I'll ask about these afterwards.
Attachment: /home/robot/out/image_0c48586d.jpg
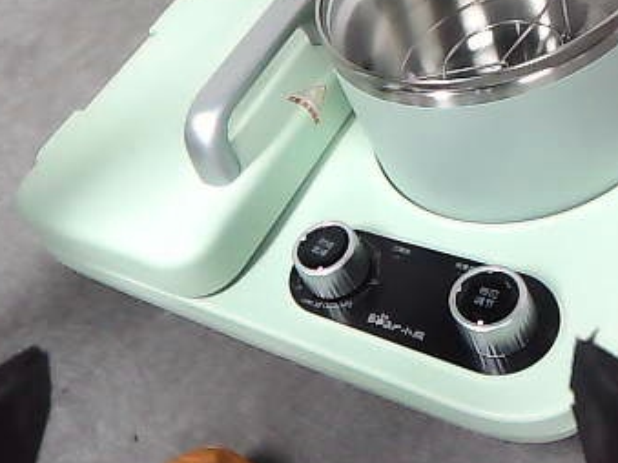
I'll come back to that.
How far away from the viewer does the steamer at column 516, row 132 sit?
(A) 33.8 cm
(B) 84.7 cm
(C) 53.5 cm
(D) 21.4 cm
(A)

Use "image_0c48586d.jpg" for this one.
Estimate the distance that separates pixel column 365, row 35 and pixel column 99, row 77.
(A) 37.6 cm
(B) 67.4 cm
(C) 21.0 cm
(A)

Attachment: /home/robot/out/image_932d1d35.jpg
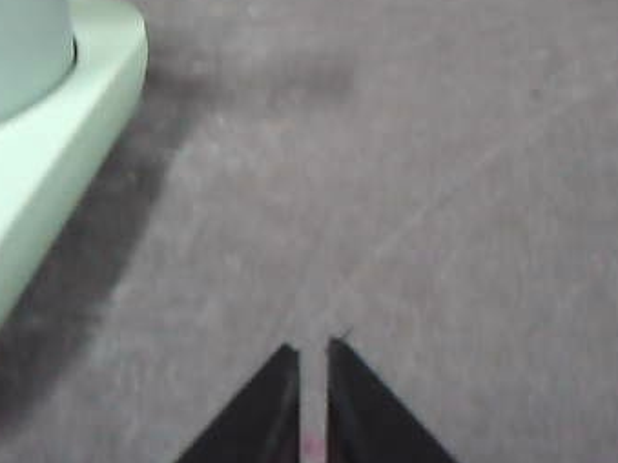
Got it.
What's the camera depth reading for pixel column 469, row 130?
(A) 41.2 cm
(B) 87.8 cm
(A)

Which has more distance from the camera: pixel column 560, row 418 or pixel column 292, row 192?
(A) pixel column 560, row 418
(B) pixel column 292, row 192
(B)

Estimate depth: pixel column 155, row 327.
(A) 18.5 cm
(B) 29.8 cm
(B)

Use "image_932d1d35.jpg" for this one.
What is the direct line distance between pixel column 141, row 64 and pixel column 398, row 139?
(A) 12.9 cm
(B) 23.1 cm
(A)

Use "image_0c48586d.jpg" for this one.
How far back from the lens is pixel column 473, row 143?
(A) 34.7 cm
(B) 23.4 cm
(A)

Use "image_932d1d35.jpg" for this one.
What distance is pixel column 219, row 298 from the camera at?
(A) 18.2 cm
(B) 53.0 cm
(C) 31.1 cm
(C)

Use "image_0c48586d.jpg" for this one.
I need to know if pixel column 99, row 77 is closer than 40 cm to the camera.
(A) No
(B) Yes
(A)

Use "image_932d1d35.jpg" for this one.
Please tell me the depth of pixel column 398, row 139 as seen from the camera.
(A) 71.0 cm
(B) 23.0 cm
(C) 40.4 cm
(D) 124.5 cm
(C)

